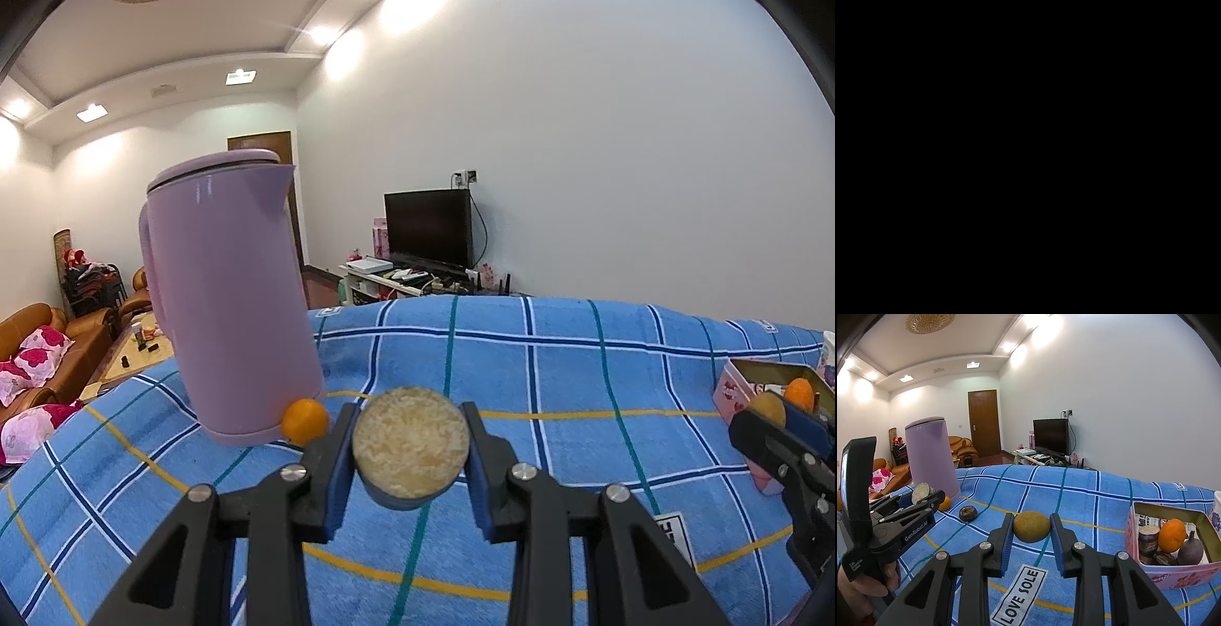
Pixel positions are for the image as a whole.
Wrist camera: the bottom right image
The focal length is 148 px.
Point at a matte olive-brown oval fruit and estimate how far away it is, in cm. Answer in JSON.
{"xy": [1032, 526], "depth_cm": 10.4}
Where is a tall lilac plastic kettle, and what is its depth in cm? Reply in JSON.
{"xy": [931, 458], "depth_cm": 29.1}
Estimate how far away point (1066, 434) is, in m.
1.618
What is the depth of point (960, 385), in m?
3.319
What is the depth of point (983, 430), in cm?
408.1
